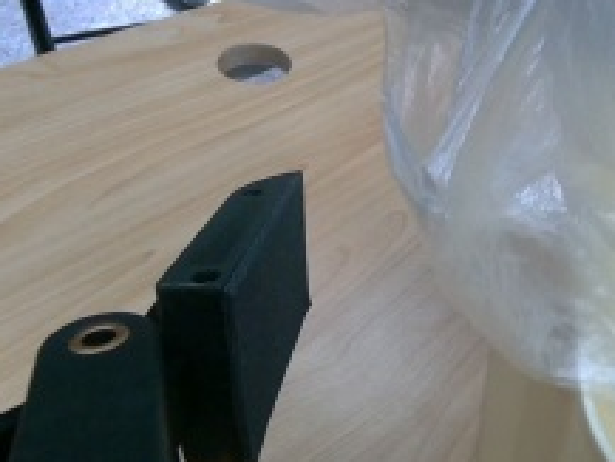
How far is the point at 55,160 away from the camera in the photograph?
0.37 m

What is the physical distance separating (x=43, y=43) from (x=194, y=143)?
0.74 metres

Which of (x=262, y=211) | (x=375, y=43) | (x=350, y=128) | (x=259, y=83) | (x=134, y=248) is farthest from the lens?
(x=375, y=43)

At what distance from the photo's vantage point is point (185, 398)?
0.08 metres

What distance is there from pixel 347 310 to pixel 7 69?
27.8 centimetres

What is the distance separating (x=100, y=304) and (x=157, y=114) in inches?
5.48

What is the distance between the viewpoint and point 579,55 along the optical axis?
5.22 inches

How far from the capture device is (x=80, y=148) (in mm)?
373

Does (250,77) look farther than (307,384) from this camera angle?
Yes

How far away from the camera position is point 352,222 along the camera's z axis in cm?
33.6

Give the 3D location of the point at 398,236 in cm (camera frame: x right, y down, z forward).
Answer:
(4.9, 0.3, 32.8)

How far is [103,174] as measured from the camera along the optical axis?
1.176 ft

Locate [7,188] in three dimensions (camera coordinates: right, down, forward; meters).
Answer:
(-0.153, -0.023, 0.352)

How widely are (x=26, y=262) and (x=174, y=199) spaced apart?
0.07 metres

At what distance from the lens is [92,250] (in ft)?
1.06

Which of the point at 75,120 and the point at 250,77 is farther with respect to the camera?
the point at 250,77

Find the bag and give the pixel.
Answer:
[556,145]

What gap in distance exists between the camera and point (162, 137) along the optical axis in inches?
14.95
